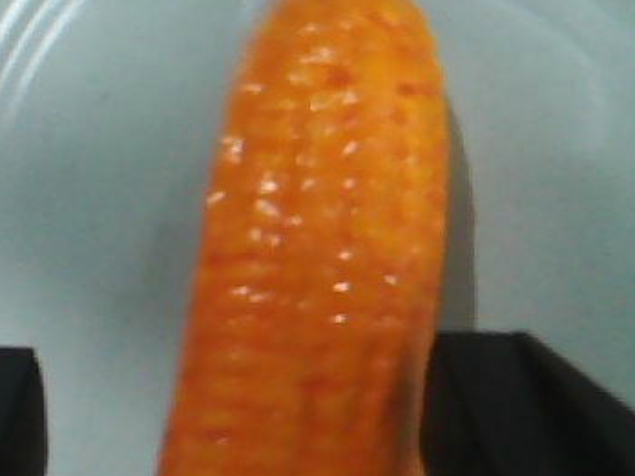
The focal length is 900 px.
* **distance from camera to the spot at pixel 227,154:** 13.3 cm
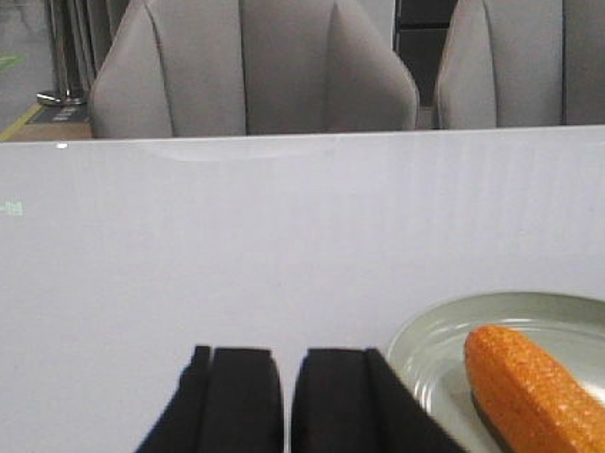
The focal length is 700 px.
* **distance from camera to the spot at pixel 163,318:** 47.9 cm
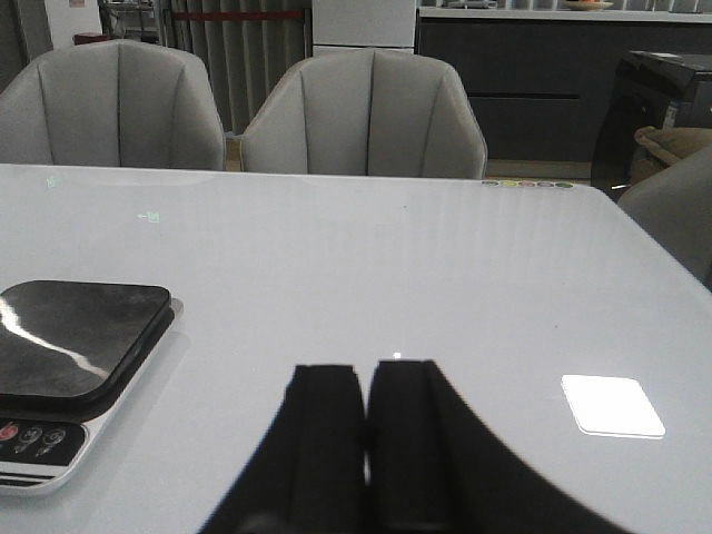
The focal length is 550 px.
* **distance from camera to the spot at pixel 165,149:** 114.2 cm
